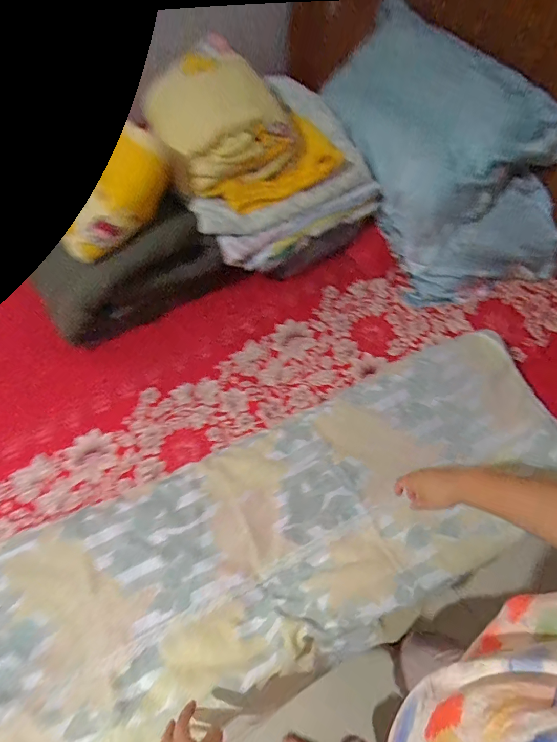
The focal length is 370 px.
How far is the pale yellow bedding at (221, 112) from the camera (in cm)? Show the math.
Edge pixels: (203, 45), (266, 180)
True span: about 35.9 cm
Span in the image = sqrt((266 - 203)^2 + (180 - 45)^2) = 149 px
Depth = focal length * true span / span in the image = 370 * 35.9 / 149 = 89.1 cm
